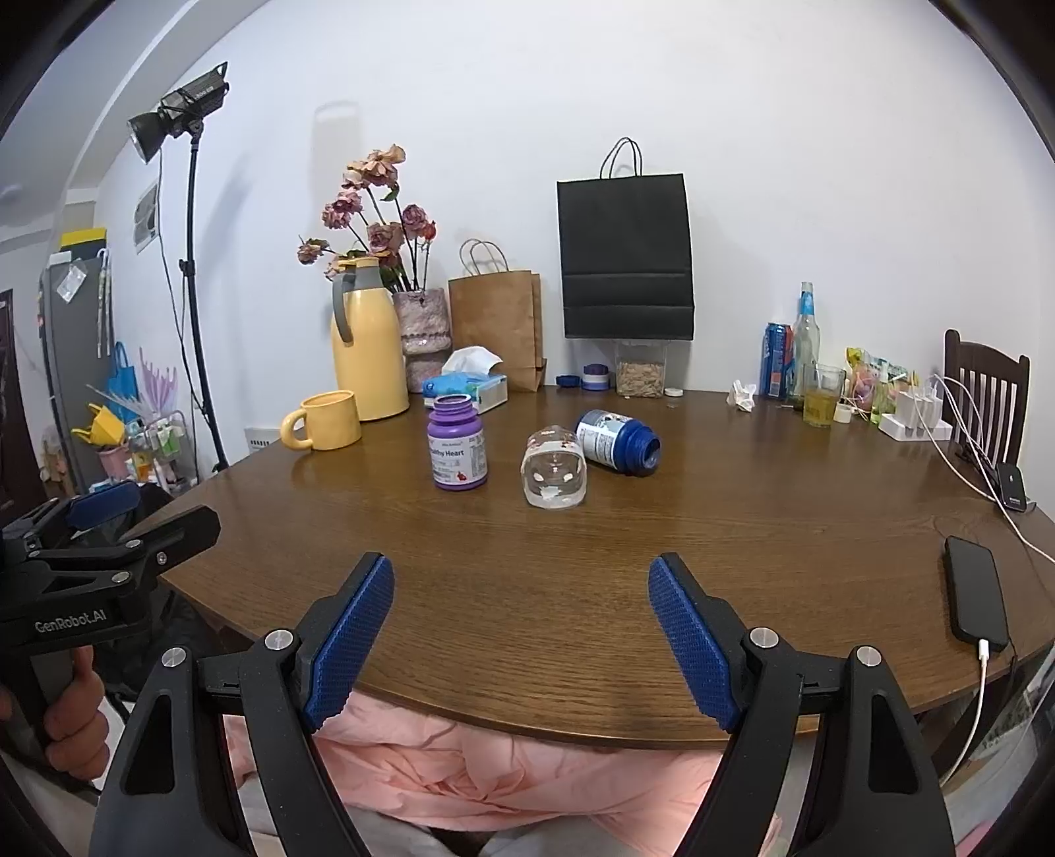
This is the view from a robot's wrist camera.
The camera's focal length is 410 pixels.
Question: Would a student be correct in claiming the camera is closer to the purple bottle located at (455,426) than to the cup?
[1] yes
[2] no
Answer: 1

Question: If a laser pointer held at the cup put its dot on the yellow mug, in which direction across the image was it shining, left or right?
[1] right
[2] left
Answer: 2

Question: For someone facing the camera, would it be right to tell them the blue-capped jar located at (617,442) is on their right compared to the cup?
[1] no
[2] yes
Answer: 2

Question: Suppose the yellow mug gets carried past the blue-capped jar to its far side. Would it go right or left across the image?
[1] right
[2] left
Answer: 1

